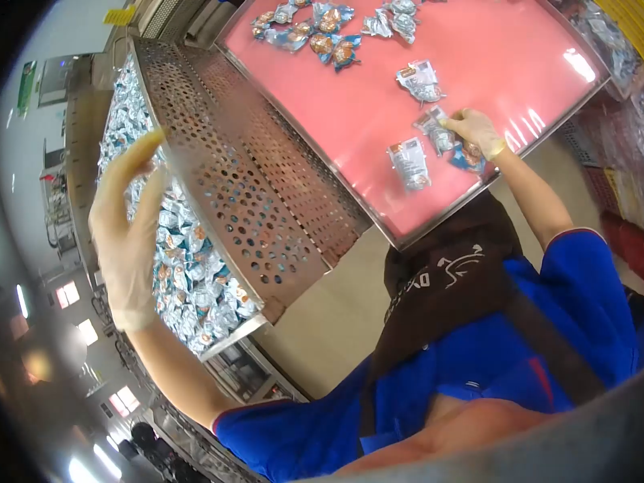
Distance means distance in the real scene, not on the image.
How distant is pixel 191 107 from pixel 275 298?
1.325 ft

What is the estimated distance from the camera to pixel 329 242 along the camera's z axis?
46.6 cm

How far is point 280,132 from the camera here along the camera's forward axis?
0.59m

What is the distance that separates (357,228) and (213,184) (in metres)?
0.35

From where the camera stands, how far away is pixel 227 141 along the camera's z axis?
41.9 cm

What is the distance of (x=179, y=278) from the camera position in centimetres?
41.3

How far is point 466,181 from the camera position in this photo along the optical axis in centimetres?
53.7

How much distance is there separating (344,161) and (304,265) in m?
0.37

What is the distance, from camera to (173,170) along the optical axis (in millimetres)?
305

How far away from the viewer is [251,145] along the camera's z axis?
1.507 feet

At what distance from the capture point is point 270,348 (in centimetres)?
231.0

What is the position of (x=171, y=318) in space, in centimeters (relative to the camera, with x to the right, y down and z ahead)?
(-41.4, 20.4, 55.9)

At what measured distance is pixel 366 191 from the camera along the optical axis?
623 mm

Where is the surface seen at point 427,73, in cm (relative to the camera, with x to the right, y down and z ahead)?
(22.7, -38.7, 43.2)

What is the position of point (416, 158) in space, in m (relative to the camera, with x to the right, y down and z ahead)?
(0.206, -0.187, 0.502)
